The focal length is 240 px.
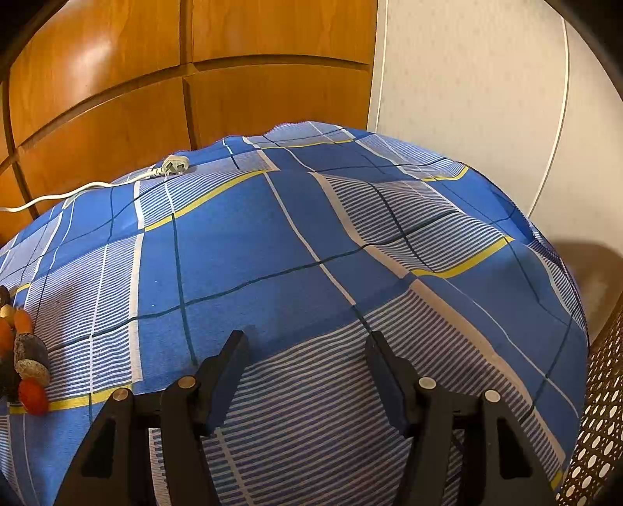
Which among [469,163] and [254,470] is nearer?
[254,470]

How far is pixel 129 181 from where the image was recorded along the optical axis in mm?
258

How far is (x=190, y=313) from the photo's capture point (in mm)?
133

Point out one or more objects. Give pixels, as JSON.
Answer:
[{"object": "perforated basket wall", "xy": [603, 408]}]

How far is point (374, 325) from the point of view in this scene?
0.131 metres

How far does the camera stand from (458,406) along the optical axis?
60 mm

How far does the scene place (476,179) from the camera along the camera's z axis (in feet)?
0.935

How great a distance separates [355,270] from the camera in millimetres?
161

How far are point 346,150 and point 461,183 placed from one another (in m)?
0.187

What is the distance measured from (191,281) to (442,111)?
480 millimetres

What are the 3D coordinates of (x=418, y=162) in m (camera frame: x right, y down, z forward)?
(0.182, -0.179, 0.331)

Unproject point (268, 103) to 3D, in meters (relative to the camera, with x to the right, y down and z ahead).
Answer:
(-0.072, -0.318, 0.368)

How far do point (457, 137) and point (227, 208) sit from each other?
1.337 feet

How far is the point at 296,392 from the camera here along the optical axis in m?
0.104

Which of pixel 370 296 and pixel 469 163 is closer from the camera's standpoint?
pixel 370 296

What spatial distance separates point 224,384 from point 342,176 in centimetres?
26.2

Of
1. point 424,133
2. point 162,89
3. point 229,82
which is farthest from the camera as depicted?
point 424,133

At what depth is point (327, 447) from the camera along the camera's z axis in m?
0.084
